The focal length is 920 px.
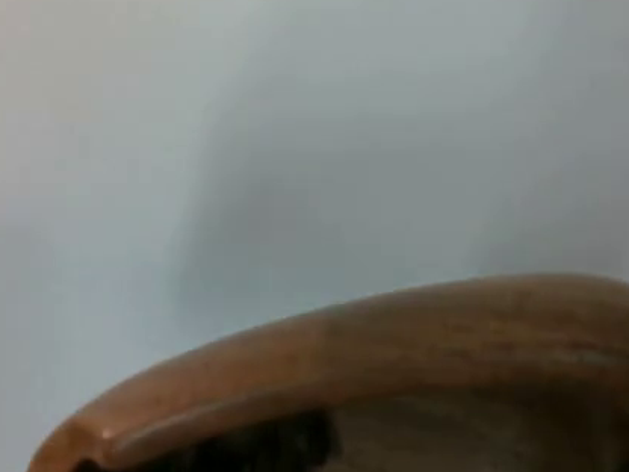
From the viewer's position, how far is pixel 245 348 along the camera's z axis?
0.121 m

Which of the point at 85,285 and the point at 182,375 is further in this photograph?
the point at 85,285

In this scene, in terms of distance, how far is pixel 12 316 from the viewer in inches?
8.71

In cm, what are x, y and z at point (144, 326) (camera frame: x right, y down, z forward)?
(-4.0, 2.1, 21.5)

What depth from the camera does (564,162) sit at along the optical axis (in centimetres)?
19.9

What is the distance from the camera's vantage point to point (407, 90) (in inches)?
8.08

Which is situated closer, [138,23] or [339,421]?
[339,421]

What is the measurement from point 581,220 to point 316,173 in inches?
2.32

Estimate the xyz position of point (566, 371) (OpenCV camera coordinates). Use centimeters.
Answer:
(3.0, 1.6, 10.9)

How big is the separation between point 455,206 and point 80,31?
95 millimetres

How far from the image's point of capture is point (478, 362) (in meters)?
0.110

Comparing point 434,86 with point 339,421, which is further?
point 434,86

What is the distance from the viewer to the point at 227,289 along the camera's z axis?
21.2 centimetres

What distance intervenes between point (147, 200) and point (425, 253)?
0.215ft

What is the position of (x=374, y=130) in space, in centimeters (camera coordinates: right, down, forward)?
(1.3, -2.3, 20.6)

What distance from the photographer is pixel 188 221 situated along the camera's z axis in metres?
0.214

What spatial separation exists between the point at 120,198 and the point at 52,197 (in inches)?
0.65

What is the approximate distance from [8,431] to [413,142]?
0.118m

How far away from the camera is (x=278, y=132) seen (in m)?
0.210

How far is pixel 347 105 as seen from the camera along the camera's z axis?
20.8cm
